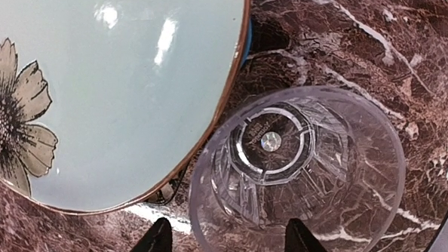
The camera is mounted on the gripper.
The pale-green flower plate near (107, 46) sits 4 inches from the gripper's fingertips.
